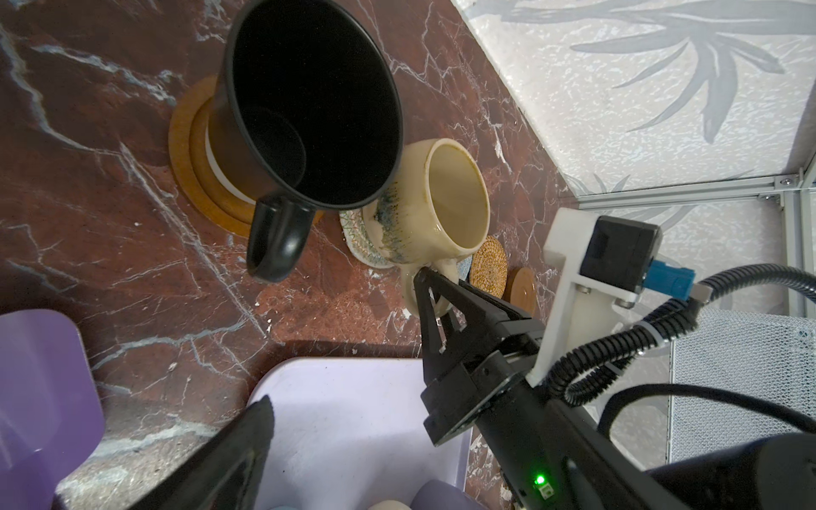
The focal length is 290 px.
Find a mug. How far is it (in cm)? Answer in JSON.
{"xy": [426, 222], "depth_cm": 20.1}
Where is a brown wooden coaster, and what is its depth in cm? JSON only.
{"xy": [488, 268], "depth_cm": 44.0}
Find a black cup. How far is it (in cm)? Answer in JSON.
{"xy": [307, 114], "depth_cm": 19.7}
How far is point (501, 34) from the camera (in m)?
0.440
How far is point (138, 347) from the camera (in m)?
0.169
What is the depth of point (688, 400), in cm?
58.5
